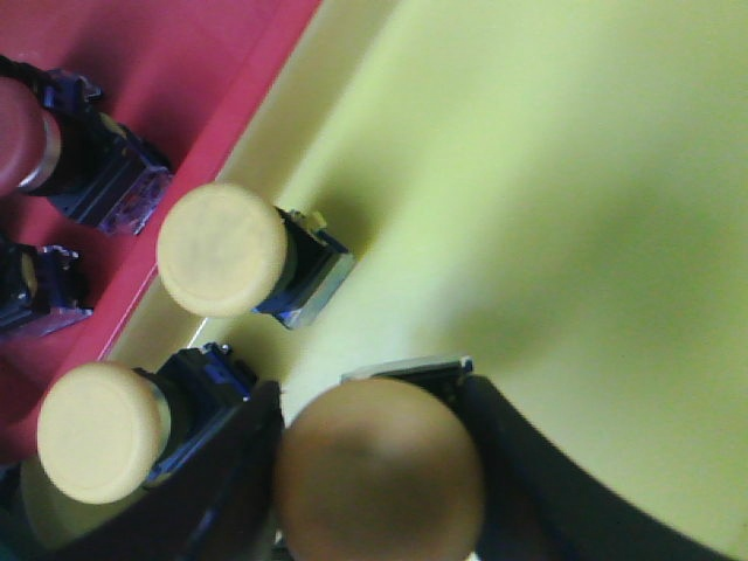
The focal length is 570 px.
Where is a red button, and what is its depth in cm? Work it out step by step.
Position in the image: (21, 119)
Endpoints: (22, 84), (22, 179)
Size in the image = 179 - 84 = 95 px
Physical size ≈ 3.0 cm
Distance = focal length × physical size / size in the image = 570 × 3.0 / 95 = 18.0 cm
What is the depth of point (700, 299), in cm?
19.9
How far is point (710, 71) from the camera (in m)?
0.206
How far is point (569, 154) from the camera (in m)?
0.215
